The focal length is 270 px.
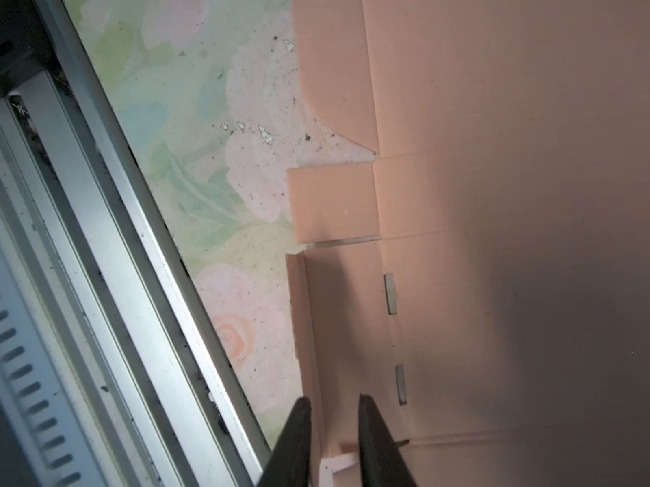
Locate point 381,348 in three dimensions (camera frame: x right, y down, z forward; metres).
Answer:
(0.030, 0.053, 0.144)

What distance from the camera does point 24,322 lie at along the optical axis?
0.163 meters

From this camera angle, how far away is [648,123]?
0.133 meters

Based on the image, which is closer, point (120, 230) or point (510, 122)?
point (510, 122)

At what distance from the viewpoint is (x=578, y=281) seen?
135mm

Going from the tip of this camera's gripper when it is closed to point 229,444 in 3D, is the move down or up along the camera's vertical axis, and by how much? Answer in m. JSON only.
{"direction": "down", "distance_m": 0.054}

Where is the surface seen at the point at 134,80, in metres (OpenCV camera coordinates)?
(-0.106, -0.085, 0.160)

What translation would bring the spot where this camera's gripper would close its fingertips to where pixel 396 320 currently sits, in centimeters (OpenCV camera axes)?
(3.7, -1.6, 5.2)

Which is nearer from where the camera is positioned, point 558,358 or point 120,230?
point 558,358

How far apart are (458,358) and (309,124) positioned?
0.139 meters

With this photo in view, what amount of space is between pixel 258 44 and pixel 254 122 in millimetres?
39

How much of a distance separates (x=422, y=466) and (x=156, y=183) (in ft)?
0.675

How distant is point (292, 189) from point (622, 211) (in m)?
0.166

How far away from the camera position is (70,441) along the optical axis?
15.9 cm

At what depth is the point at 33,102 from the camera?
166 mm

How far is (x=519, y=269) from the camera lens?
0.138 metres

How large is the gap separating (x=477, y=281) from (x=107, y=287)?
207mm

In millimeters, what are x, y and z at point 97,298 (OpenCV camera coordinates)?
(-131, 30, 160)

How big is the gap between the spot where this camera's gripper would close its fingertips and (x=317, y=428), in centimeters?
4.8

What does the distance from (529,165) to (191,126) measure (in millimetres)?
179

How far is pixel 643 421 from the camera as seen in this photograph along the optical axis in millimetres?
132

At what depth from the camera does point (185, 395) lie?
15.5 centimetres

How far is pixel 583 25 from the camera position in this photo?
0.137m

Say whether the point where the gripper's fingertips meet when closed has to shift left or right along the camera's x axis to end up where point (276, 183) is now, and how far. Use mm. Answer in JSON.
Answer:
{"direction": "left", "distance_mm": 27}
